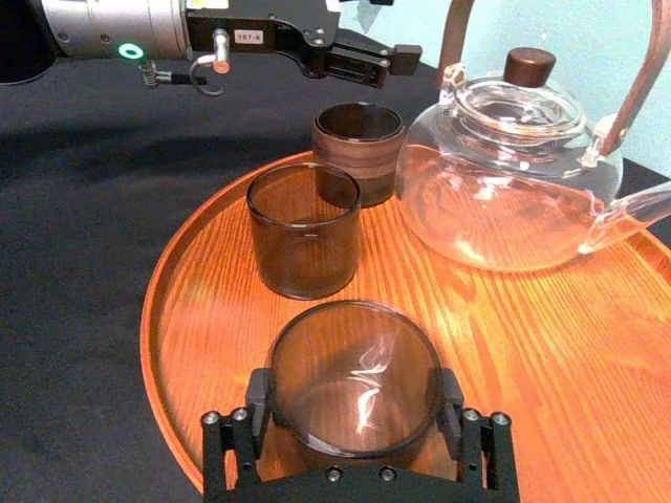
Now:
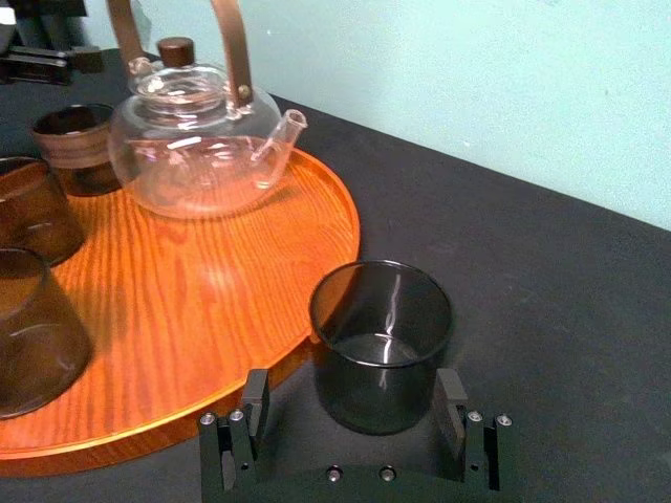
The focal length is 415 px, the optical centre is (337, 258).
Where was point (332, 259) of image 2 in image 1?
out of view
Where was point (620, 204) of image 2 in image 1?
out of view
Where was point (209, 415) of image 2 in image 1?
on the gripper
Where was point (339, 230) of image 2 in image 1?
out of view
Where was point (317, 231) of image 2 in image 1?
[649, 325]
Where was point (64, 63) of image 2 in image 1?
[387, 63]
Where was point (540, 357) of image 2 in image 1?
out of view
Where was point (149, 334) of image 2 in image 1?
hidden
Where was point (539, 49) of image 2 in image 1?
out of view
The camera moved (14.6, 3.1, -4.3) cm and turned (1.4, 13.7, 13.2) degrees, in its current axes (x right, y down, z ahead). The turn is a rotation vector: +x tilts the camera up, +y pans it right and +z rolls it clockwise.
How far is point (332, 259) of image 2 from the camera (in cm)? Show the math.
In image 1: out of view, so can't triangulate
Depth ≈ 30.0 cm
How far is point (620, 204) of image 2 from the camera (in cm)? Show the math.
In image 1: out of view, so can't triangulate
Depth ≈ 36.1 cm
